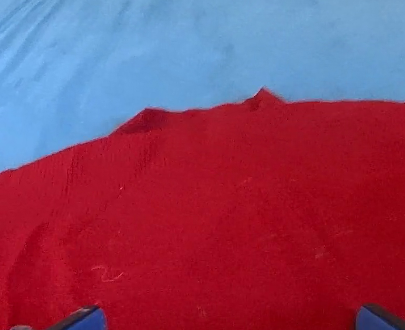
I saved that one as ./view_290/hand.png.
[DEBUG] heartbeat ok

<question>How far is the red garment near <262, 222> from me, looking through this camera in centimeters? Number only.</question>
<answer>19.1</answer>
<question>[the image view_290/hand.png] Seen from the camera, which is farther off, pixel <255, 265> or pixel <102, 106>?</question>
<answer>pixel <102, 106></answer>
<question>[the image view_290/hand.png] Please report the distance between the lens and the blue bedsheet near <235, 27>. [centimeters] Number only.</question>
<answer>37.8</answer>
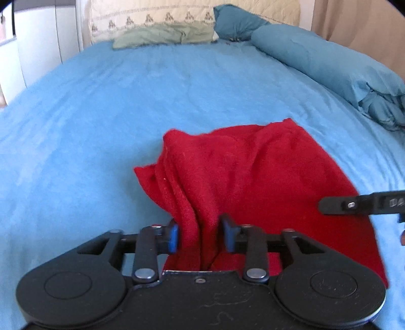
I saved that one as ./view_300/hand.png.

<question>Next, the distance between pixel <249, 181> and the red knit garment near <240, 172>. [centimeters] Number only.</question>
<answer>1.3</answer>
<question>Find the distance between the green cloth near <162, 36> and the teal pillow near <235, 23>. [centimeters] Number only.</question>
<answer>60.6</answer>
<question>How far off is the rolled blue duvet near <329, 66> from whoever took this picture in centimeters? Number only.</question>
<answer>45.1</answer>
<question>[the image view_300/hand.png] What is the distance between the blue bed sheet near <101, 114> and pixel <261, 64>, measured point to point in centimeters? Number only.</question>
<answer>62.0</answer>
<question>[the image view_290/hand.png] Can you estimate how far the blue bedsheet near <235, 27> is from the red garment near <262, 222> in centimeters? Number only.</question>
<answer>25.1</answer>
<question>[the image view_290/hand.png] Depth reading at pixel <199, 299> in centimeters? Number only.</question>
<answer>16.4</answer>
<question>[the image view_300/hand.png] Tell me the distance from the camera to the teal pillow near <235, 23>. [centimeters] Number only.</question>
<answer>104.3</answer>
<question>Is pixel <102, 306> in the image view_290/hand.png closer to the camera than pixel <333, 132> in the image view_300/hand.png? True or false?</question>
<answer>true</answer>
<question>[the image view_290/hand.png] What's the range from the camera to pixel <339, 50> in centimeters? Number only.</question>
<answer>32.5</answer>
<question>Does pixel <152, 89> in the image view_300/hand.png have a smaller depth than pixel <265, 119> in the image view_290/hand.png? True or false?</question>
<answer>false</answer>
